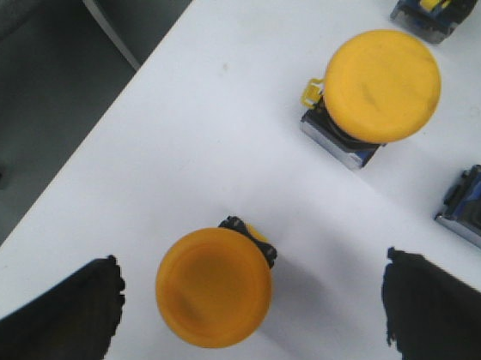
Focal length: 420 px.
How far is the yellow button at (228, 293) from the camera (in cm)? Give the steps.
Physical size ~ 3.8 cm
Endpoints: (171, 246), (262, 321)
Size in pixels = sqrt((262 - 171)**2 + (321 - 246)**2) = 118 px
Depth = focal length * physical size / size in pixels = 420 * 3.8 / 118 = 13.5 cm
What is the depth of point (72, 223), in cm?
21.6
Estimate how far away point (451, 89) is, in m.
0.212
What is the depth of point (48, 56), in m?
1.011
